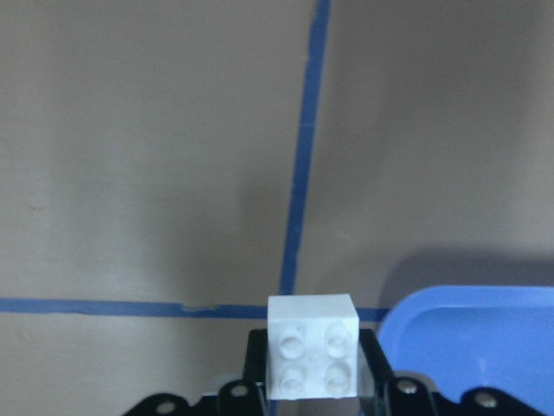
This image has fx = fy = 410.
The distance from the camera to the point at (x=542, y=137) is 257 mm.
The straight-line distance between the point at (x=125, y=157) and the point at (x=528, y=231) is 267 mm.
The point at (x=125, y=157) appears at a camera distance of 237 mm.
The distance from the camera to the point at (x=102, y=100) is 226 mm.
The depth at the point at (x=300, y=80) is 233 mm.
The estimated depth of the point at (x=528, y=231) from the camera is 277 mm.
In the real scene, the point at (x=294, y=164) and the point at (x=432, y=115) are separated by 89 mm, point to point.
